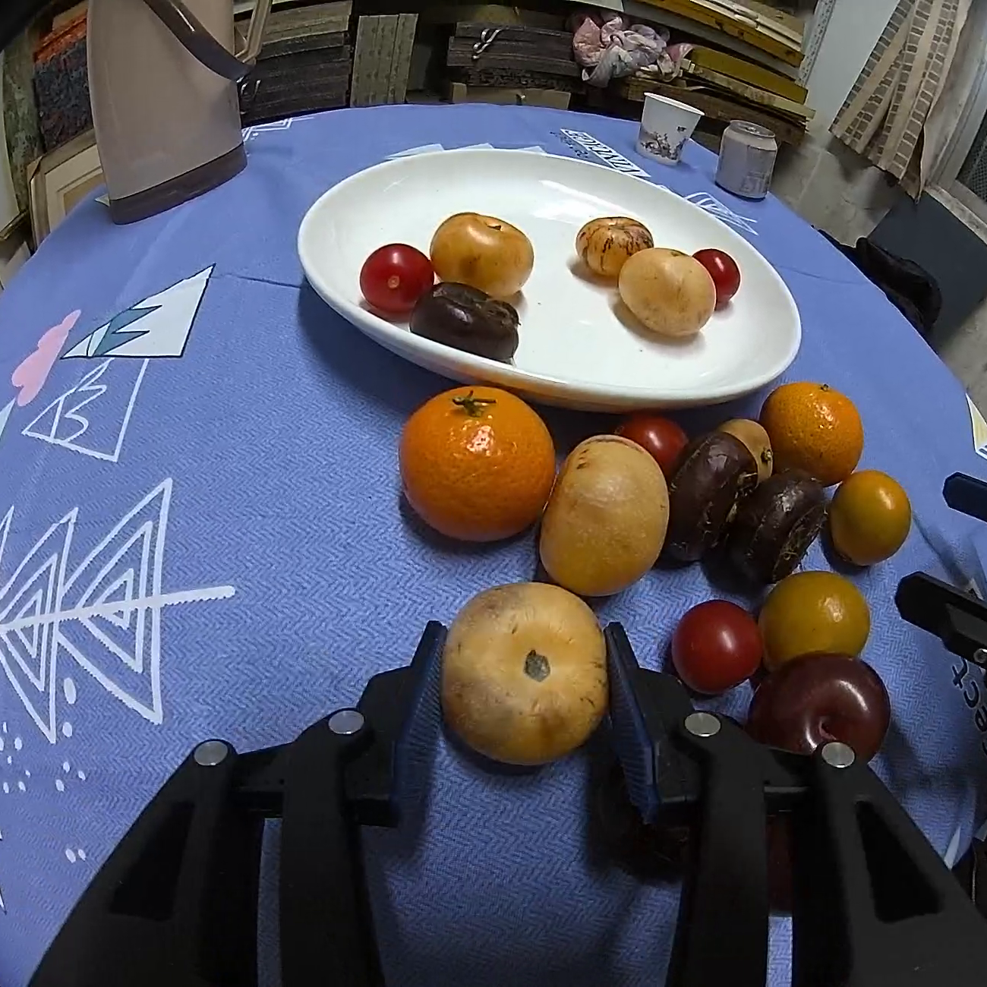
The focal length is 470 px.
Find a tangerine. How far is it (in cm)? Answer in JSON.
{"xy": [475, 454], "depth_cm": 11.9}
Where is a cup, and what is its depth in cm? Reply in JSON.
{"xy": [657, 128], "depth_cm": 38.1}
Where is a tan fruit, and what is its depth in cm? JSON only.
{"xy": [525, 666], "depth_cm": 10.0}
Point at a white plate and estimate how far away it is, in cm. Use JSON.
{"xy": [576, 357], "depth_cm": 18.5}
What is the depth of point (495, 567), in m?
0.141
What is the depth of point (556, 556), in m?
0.118
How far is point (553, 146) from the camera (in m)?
0.379
